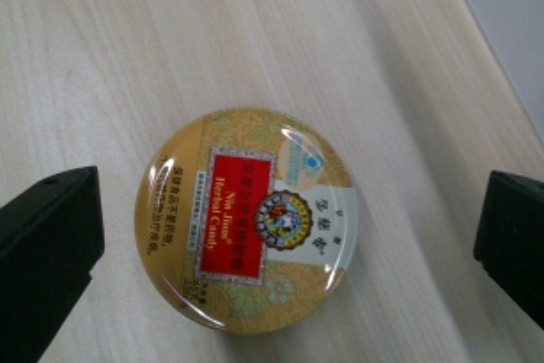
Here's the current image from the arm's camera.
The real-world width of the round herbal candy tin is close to three inches.
